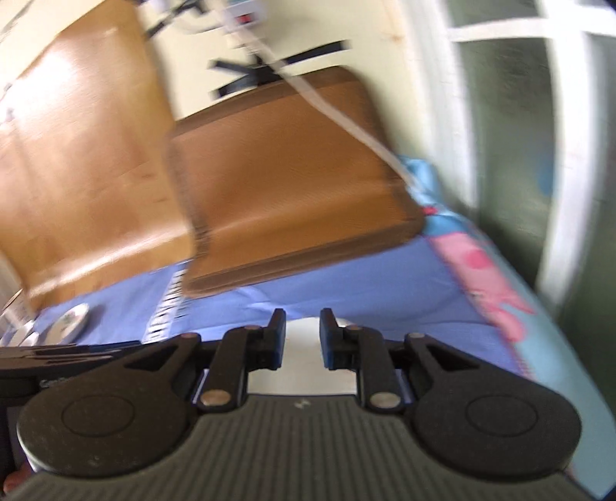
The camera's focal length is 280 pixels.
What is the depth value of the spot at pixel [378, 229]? about 35.4 cm
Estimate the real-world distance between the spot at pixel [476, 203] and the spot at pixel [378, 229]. about 24.8 cm
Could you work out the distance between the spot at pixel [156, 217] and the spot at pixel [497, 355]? about 57.7 cm
